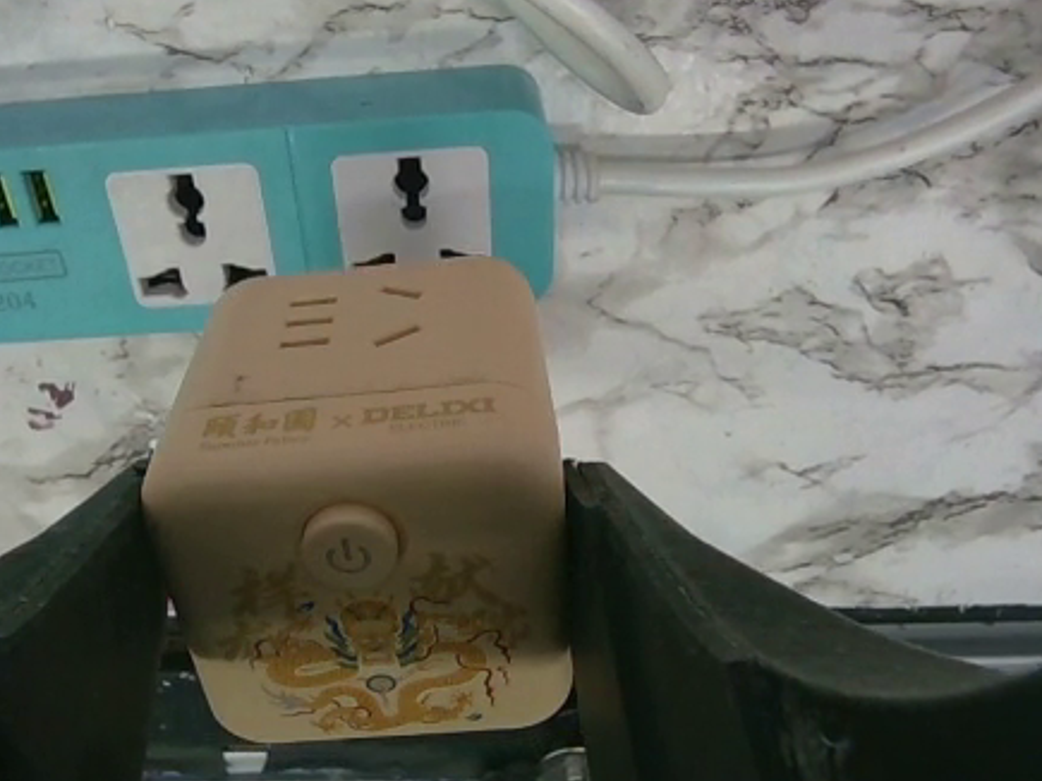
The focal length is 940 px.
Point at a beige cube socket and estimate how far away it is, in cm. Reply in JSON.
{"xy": [353, 489], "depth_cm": 11.8}
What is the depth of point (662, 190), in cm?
23.3
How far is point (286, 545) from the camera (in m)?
0.122
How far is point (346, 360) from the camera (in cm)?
13.6
